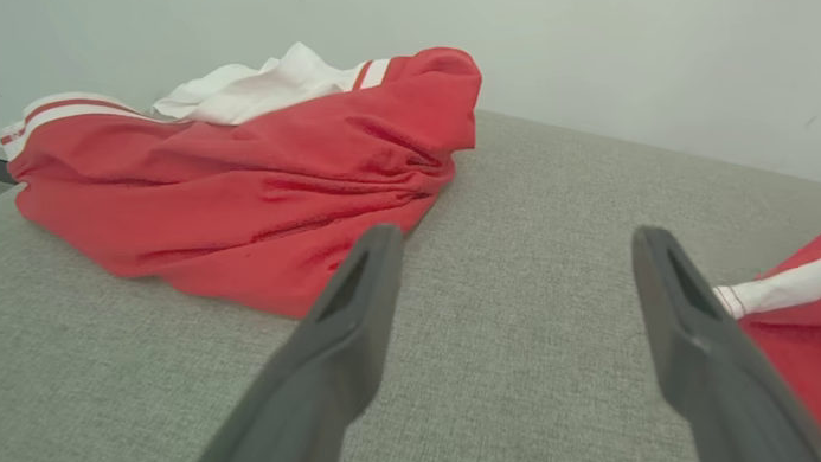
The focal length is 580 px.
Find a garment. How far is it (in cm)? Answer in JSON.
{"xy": [213, 205], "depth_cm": 26.4}
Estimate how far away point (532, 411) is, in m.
0.229
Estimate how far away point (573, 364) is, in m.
0.250
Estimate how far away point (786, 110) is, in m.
0.614
